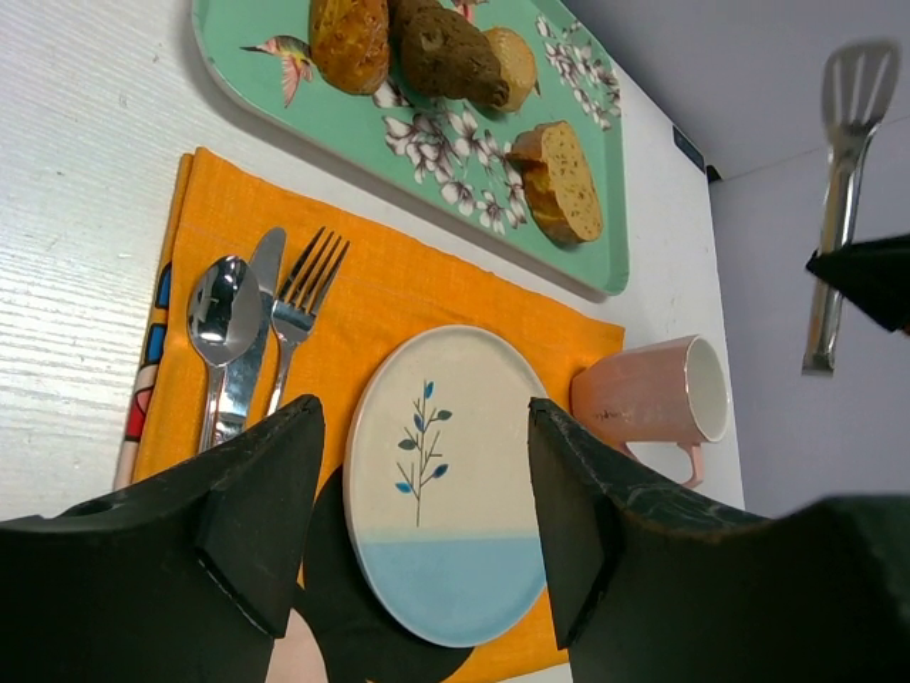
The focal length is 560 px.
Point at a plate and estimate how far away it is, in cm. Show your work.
Location: (437, 473)
Endpoints: (443, 645), (445, 326)
Span in the image = √((445 − 443)² + (645 − 326)²) = 319 px
True span ≈ 19.9 cm
Depth = focal length × true span / span in the image = 560 × 19.9 / 319 = 34.9 cm
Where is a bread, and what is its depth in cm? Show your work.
Location: (560, 192)
Endpoints: (534, 129), (583, 241)
Span in the image = √((583 − 534)² + (241 − 129)²) = 122 px
True span ≈ 10.8 cm
Depth = focal length × true span / span in the image = 560 × 10.8 / 122 = 49.6 cm
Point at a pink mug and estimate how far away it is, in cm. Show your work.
Location: (659, 392)
Endpoints: (598, 362), (726, 428)
Span in the image = √((726 − 598)² + (428 − 362)²) = 144 px
True span ≈ 11.2 cm
Depth = focal length × true span / span in the image = 560 × 11.2 / 144 = 43.6 cm
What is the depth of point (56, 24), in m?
0.257
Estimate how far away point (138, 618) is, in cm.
6.1
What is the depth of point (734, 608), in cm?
5.1
